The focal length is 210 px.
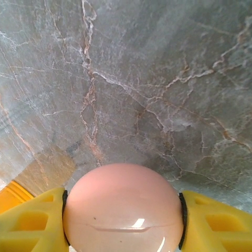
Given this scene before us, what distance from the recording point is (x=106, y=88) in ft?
0.29

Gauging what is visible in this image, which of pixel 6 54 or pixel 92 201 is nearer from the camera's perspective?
pixel 92 201

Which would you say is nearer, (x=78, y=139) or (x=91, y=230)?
(x=91, y=230)

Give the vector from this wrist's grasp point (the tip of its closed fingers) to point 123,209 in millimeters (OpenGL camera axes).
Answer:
(-2, 4, 19)

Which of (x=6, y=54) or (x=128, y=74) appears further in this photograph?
(x=6, y=54)

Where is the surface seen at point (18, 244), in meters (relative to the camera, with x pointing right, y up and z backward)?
(-0.031, -0.033, -0.058)

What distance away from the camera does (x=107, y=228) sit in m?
0.07

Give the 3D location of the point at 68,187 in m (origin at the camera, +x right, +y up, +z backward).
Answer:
(-0.064, -0.069, -0.230)

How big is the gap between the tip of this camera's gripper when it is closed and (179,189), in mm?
31

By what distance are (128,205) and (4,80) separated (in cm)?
12.2

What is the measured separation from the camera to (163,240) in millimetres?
76

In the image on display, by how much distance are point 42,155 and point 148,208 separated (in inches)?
6.22

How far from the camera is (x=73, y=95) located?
0.10 meters

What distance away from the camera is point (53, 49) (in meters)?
0.09

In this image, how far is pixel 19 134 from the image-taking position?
20.1cm

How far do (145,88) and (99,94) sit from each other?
2.6 centimetres

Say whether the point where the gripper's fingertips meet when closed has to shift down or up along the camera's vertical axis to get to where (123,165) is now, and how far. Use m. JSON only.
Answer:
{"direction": "up", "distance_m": 0.018}

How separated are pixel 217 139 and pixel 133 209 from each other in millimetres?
40

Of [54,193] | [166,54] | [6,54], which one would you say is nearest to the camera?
[166,54]

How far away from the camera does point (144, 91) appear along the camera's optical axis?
0.254 feet

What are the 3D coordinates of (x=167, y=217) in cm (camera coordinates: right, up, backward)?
(1.6, -3.4, -7.7)

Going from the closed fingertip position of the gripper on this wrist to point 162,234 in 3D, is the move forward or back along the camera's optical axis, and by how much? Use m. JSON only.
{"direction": "back", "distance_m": 0.018}

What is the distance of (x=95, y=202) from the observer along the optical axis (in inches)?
2.99

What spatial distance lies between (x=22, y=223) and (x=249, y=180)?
8.4 centimetres

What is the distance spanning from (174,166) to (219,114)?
40 millimetres

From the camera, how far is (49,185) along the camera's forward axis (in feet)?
0.91

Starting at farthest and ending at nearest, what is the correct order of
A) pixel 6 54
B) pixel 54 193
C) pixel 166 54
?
pixel 6 54 > pixel 54 193 > pixel 166 54
